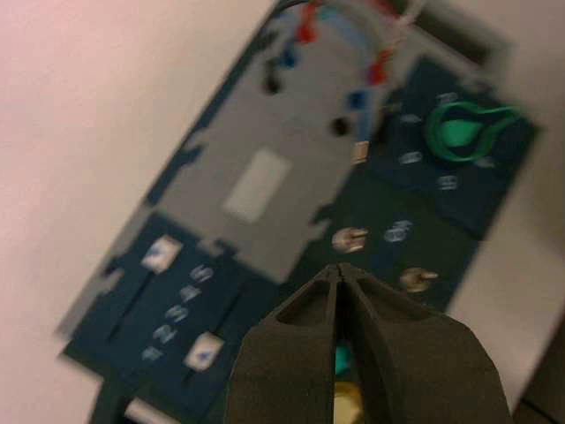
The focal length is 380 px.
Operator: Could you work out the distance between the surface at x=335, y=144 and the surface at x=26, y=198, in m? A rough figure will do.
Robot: 0.27 meters.
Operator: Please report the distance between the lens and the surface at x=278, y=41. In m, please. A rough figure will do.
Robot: 0.27 meters.
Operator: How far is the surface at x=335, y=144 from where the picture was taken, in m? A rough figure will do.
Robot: 0.27 meters.
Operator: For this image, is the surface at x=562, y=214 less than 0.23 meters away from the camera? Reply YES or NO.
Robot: NO.
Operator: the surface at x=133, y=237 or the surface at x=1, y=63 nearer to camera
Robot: The surface at x=133, y=237.
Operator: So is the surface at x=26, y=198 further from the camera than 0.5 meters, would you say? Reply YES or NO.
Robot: NO.
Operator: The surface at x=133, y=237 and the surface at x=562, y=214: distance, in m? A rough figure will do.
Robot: 0.38 meters.
